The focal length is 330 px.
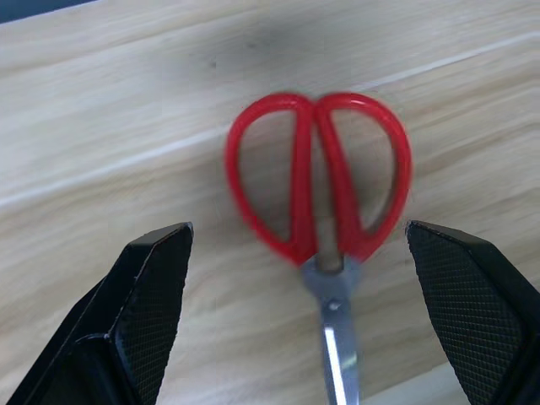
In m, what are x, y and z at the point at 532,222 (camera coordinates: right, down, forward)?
(0.127, 0.008, 0.158)

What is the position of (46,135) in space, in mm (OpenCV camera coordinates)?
(-113, -36, 167)

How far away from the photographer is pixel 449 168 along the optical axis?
0.17 m

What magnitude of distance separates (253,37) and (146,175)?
0.318ft

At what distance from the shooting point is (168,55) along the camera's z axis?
0.18 meters

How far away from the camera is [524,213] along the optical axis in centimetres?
15.9

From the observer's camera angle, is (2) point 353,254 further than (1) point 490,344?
Yes

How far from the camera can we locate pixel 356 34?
18.5cm

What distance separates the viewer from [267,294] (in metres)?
0.15

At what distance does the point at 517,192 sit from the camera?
0.16m

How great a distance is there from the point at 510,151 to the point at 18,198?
9.63 inches

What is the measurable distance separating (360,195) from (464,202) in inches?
2.00

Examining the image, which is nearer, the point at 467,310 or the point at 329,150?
the point at 467,310

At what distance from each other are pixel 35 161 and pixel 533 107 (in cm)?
25.9

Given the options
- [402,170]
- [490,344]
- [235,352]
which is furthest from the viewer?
[402,170]

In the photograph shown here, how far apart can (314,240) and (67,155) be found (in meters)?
0.13

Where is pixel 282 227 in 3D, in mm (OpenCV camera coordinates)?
(6, 10, 157)

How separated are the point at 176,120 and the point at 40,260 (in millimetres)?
91

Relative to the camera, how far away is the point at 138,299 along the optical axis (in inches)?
2.60

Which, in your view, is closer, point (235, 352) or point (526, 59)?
point (235, 352)

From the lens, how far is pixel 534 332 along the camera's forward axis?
56mm

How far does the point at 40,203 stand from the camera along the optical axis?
15.8 cm

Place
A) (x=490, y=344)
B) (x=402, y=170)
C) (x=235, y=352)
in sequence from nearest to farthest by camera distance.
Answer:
(x=490, y=344) → (x=235, y=352) → (x=402, y=170)
